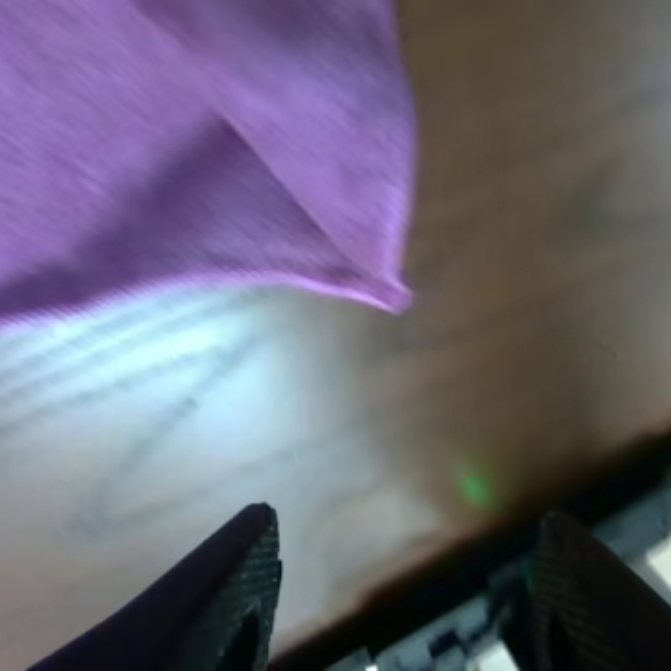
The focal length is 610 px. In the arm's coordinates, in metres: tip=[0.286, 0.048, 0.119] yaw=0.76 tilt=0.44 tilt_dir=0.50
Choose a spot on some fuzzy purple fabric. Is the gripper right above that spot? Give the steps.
Fuzzy purple fabric: pixel (82, 150)
Where the gripper would land: (259, 282)
Offset right in the image: about -0.040 m
Offset up in the image: about 0.036 m
Image right, in the arm's axes = (cos(yaw), sin(yaw)) = (cos(0.76), sin(0.76)) = (0.725, 0.689)
Image up, in the arm's axes = (-sin(yaw), cos(yaw)) = (-0.689, 0.725)
Move = offset right * image right + offset up * image up = -0.040 * (0.725, 0.689) + 0.036 * (-0.689, 0.725) = (-0.054, -0.001) m
New position = tip + move = (0.286, 0.048) + (-0.054, -0.001) = (0.232, 0.047) m
Distance to move = sqrt((-0.054)^2 + (-0.001)^2) = 0.054 m
Lined up (within 0.02 m)? 0.054 >= 0.02, so no
